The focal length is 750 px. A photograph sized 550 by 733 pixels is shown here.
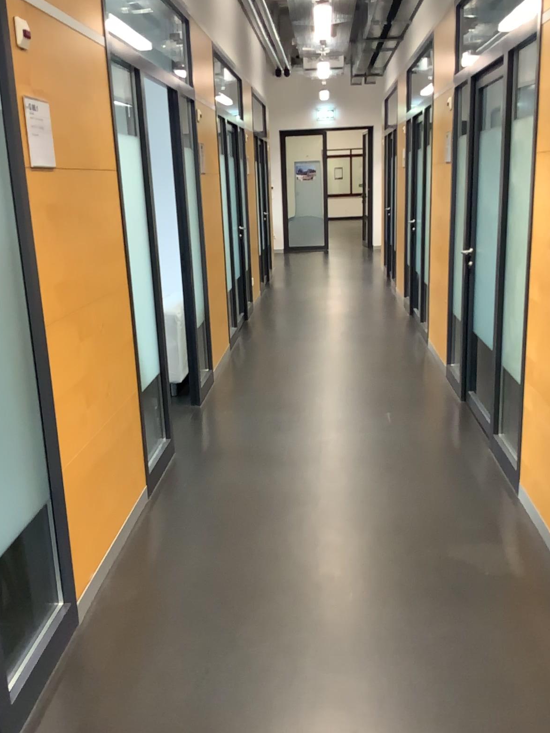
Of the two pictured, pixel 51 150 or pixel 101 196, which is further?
pixel 101 196

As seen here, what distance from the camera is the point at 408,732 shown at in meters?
2.08

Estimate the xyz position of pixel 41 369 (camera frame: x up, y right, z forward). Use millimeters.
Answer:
(-9, -745, 2388)

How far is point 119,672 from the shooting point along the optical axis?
2395mm

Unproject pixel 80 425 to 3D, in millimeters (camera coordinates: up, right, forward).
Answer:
(-218, -716, 2752)

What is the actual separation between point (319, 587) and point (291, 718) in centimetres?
72

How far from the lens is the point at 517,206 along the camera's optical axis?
357 centimetres

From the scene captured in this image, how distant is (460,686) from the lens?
2.26 m

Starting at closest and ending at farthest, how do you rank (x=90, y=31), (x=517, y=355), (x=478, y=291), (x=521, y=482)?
1. (x=90, y=31)
2. (x=521, y=482)
3. (x=517, y=355)
4. (x=478, y=291)

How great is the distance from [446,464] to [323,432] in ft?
2.82

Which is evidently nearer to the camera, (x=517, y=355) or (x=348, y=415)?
(x=517, y=355)

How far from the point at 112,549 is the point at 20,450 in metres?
0.99

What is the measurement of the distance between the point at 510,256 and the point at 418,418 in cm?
138

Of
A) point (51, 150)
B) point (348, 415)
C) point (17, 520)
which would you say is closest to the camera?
point (17, 520)

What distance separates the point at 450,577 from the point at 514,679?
0.61m

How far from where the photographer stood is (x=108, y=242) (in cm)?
308

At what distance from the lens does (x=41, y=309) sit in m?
2.41

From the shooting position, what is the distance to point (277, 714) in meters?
2.18

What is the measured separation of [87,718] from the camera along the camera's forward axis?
7.18 ft

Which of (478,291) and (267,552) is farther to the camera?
(478,291)

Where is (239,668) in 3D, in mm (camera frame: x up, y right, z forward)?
(-970, -115, 2389)

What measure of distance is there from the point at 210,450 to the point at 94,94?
2167 mm

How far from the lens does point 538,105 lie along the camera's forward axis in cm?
276
